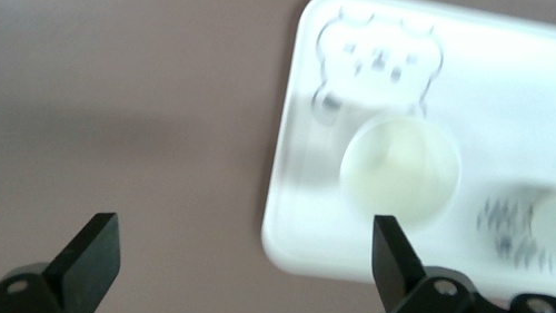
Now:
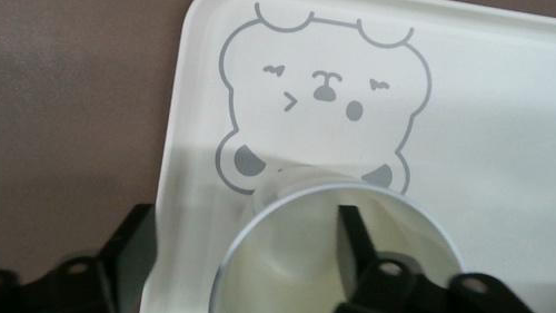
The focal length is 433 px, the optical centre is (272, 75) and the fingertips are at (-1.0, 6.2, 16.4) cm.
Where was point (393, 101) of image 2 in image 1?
[419, 69]
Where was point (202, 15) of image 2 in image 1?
[309, 15]
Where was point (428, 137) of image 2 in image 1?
[439, 91]
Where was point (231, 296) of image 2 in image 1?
[343, 179]
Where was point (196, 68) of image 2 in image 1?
[304, 48]
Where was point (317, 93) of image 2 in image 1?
[374, 63]
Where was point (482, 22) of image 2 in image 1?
[476, 21]
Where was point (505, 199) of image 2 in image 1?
[483, 128]
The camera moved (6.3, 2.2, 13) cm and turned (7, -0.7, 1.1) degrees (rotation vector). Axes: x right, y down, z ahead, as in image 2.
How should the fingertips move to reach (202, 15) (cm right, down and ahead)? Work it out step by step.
Match in image 1: (309, 15)
Lens distortion: small
With the camera's turn undone = (309, 15) rotated by (-7, 0.7, -1.1) degrees = (313, 67)
Shift in x = 313 - 202 = 111 px
Pixels from centre = 313 - 272 = 41 px
Depth = (focal length · move right - pixels from centre · move ahead) / shift = (433 · 6.3 - 41 · 13) / 111 = (2727.9 - 533) / 111 = 2194.9 / 111 = 19.8 cm
Right of the camera = (x - centre x) · depth / focal length = (202 - 272) · 19.8 / 433 = -3.2 cm
Down from the camera = (y - centre y) · depth / focal length = (15 - 75) · 19.8 / 433 = -2.7 cm
From the fingertips = (right, down, depth) - fingertips = (-3.2, -2.7, 19.8) - (-1.0, 6.2, 16.4) = (-2.2, -8.9, 3.4) cm
Between the fingers? no
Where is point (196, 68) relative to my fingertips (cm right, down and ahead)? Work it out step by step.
Match in image 1: (304, 48)
Lens distortion: small
With the camera's turn undone = (304, 48) rotated by (-7, 0.7, -1.1) degrees = (309, 100)
Shift in x = 309 - 196 = 113 px
Pixels from centre = 309 - 272 = 37 px
Depth = (focal length · move right - pixels from centre · move ahead) / shift = (433 · 6.3 - 37 · 13) / 113 = (2727.9 - 481) / 113 = 2246.9 / 113 = 19.9 cm
Right of the camera = (x - centre x) · depth / focal length = (196 - 272) · 19.9 / 433 = -3.5 cm
Down from the camera = (y - centre y) · depth / focal length = (68 - 75) · 19.9 / 433 = -0.3 cm
From the fingertips = (right, down, depth) - fingertips = (-3.5, -0.3, 19.9) - (-1.0, 6.2, 16.4) = (-2.5, -6.5, 3.5) cm
Between the fingers? no
